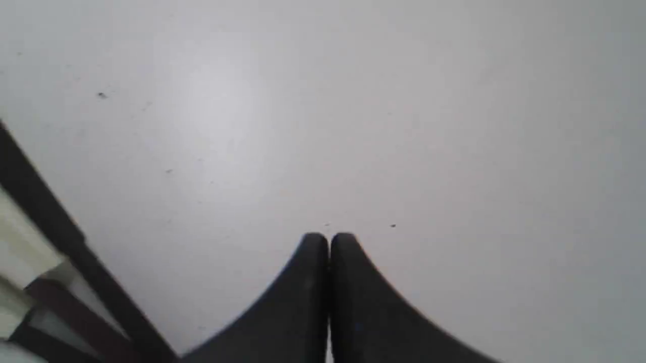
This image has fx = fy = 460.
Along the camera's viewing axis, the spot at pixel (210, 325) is 21.2 cm out.
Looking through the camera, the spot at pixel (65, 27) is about 25.2 cm away.
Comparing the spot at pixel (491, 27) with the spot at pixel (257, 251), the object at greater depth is the spot at pixel (491, 27).
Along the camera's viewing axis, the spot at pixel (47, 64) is 24.5 cm out.
